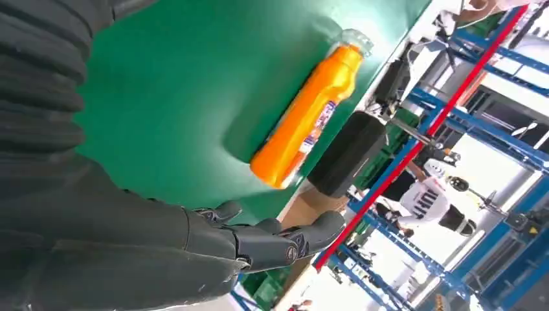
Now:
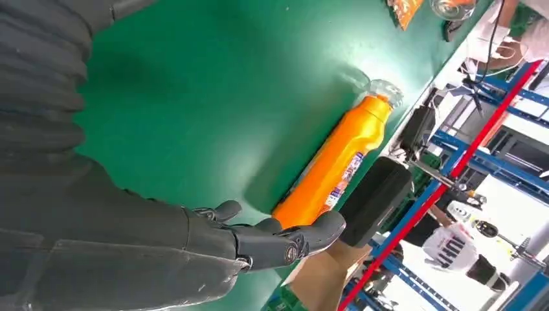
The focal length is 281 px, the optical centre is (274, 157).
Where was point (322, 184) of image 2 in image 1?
[297, 132]
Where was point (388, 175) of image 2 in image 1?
[363, 128]
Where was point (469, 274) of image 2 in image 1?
[440, 222]
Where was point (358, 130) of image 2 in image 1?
[331, 79]
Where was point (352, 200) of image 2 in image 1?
[329, 151]
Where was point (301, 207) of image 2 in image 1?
[277, 155]
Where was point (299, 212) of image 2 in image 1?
[276, 159]
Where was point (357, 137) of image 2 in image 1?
[329, 86]
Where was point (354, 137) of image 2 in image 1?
[326, 86]
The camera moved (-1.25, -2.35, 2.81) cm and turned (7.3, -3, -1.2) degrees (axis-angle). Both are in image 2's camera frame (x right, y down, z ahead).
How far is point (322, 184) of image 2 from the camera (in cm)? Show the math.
In image 1: (297, 132)
Lens distortion: small
Corrected for the turn = (297, 132) rotated by (-7.3, 3, 1.2) degrees = (312, 168)
Parallax in y = 168 − 184 = -16 px
Pixels from centre = 168 − 157 = 11 px
Depth = (focal length × move down − pixels from centre × move ahead) / parallax = (281 × (-2.35) − 11 × 2.81) / (-16) = (-660.35 − 30.91) / (-16) = -691.26 / (-16) = 43.2 cm
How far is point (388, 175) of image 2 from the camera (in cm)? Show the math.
In image 1: (363, 128)
Lens distortion: small
Corrected for the turn = (363, 128) rotated by (-7.3, 3, 1.2) degrees = (379, 166)
Parallax in x = 379 − 388 = -9 px, too small to triangulate
Depth by eye ≈ 73.0 cm
